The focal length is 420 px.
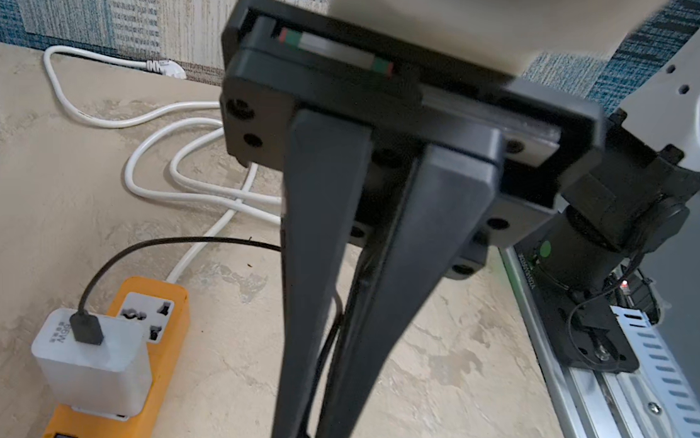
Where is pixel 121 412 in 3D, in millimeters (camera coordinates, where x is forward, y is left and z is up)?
(217, 129, -102)

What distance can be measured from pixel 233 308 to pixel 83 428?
5.28 inches

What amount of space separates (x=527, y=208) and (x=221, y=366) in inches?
9.44

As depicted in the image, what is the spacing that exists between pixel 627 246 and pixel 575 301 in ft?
0.207

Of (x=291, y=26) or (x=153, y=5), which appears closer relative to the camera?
(x=291, y=26)

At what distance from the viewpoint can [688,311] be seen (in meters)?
0.457

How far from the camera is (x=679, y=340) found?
42.6 cm

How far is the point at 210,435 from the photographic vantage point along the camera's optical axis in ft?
0.832

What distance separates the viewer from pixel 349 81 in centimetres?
10.5

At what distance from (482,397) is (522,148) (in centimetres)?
26.4

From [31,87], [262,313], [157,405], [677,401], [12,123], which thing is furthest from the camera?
[31,87]

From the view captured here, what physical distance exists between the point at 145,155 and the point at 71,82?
0.171 metres

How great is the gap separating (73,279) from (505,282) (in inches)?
15.19

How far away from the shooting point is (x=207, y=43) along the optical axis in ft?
2.032

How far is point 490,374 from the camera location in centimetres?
34.6

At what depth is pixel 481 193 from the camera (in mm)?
103

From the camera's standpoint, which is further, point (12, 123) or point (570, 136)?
point (12, 123)

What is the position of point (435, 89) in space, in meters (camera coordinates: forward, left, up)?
(0.110, -0.020, 0.029)

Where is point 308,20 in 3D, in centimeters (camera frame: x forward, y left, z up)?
(10.9, 1.1, 4.6)

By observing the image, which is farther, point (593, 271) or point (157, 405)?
point (593, 271)

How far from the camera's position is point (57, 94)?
47.2 centimetres

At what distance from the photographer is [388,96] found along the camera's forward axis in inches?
4.13

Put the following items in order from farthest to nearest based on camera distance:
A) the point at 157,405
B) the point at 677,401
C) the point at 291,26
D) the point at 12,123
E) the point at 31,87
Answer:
the point at 31,87, the point at 12,123, the point at 677,401, the point at 157,405, the point at 291,26
